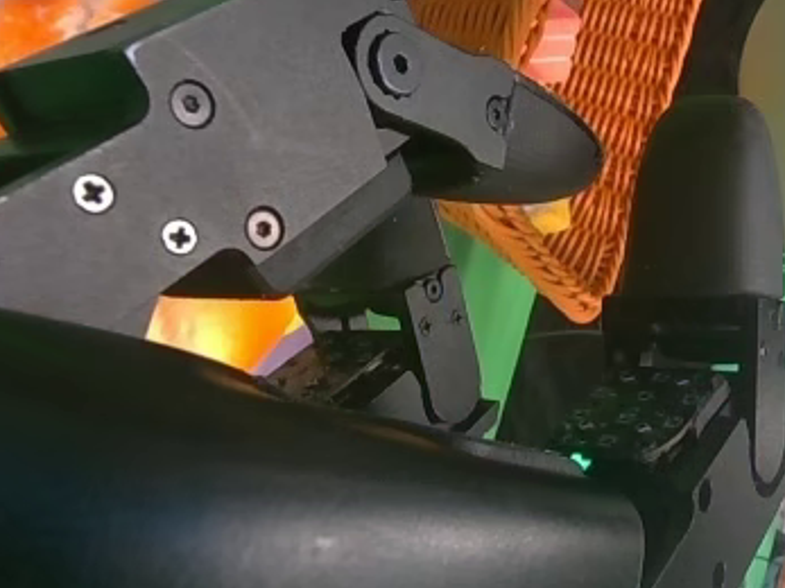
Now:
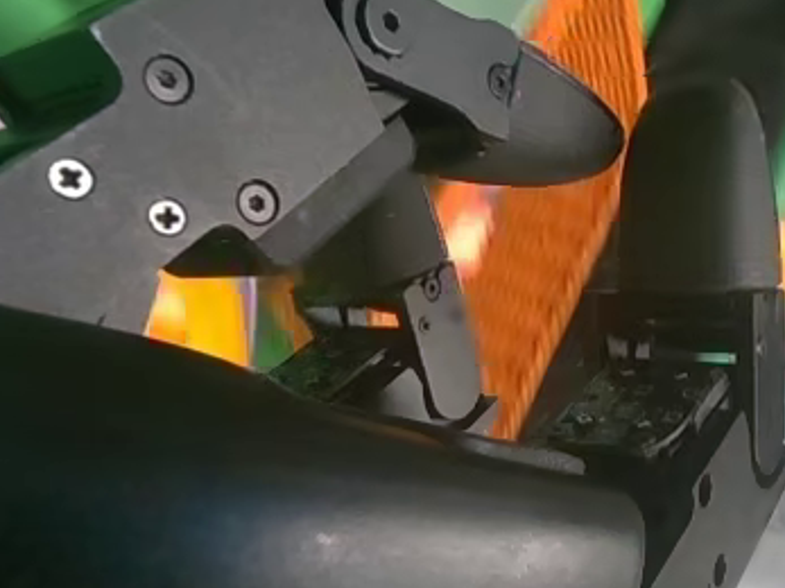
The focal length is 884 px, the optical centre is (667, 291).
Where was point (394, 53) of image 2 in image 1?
moved
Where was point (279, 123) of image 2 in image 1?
moved
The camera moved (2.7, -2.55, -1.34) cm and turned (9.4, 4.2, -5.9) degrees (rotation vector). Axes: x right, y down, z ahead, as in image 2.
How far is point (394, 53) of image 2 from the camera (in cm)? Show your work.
Match in image 1: it moved, so can't triangulate
Depth by eye ≈ 11.6 cm
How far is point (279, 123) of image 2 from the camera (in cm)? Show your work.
Match in image 1: it moved, so can't triangulate
Depth by eye ≈ 10.2 cm
